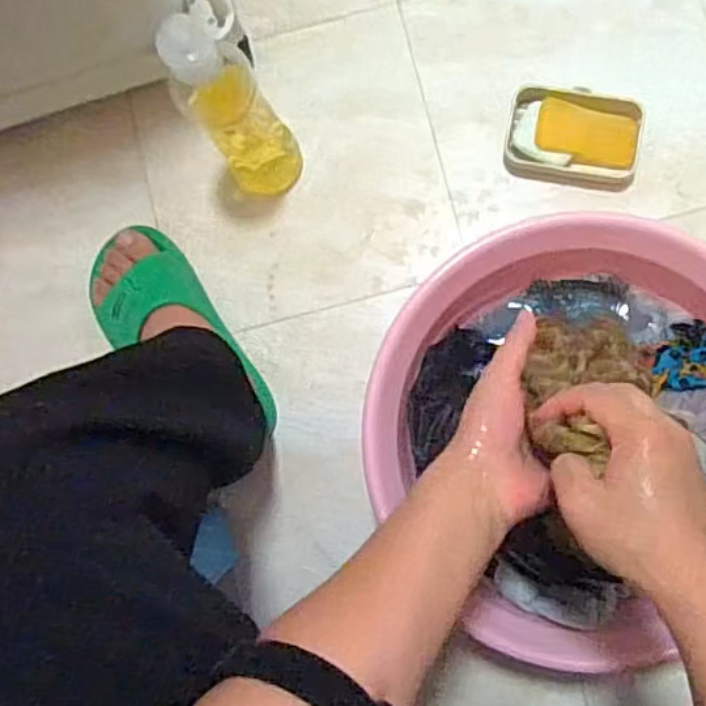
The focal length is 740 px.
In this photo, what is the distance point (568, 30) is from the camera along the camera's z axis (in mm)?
741

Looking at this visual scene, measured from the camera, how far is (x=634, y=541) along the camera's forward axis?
13.86 inches

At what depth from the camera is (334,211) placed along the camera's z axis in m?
0.76

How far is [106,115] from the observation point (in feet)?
2.66

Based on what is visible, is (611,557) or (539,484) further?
(539,484)

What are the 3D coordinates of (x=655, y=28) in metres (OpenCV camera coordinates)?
(0.307, -0.327, 0.724)

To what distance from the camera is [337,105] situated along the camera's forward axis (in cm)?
77.9

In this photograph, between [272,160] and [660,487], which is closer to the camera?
[660,487]

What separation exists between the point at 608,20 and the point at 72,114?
21.96 inches

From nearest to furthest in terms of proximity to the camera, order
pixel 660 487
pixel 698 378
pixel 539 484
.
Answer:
pixel 660 487 < pixel 539 484 < pixel 698 378

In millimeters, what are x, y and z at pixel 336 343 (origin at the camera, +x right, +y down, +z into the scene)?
(-12, -9, 755)

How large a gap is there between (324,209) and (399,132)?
0.364ft

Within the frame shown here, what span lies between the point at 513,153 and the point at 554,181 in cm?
5.1

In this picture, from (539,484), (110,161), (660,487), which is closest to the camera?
(660,487)

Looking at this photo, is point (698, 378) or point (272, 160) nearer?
point (698, 378)

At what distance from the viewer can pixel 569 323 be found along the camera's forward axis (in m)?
0.66

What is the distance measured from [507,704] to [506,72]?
0.62 m

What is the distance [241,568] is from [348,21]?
57.0 centimetres

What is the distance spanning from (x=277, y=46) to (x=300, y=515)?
483 mm

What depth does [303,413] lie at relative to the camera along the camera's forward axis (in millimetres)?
746

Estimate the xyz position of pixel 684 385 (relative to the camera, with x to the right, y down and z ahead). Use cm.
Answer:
(28.8, 2.8, 60.8)

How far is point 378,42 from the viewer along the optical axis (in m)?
0.79

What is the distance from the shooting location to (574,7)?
74.2 centimetres
